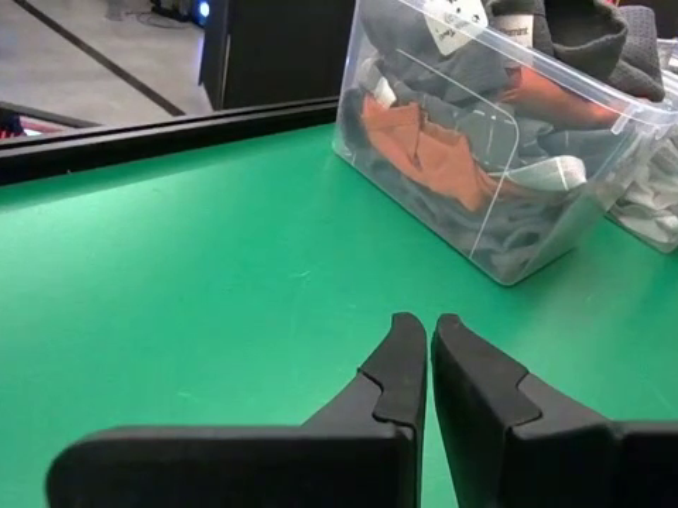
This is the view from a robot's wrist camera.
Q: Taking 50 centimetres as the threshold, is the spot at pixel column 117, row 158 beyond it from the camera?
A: No.
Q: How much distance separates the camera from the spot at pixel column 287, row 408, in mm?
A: About 221 millimetres.
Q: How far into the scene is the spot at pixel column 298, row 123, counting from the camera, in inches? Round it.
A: About 19 inches.
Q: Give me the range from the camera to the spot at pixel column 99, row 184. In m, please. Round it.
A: About 0.32 metres.
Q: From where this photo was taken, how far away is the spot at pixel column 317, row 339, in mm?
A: About 259 millimetres.
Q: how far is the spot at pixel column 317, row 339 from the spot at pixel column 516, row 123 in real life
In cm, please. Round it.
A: About 19 centimetres.
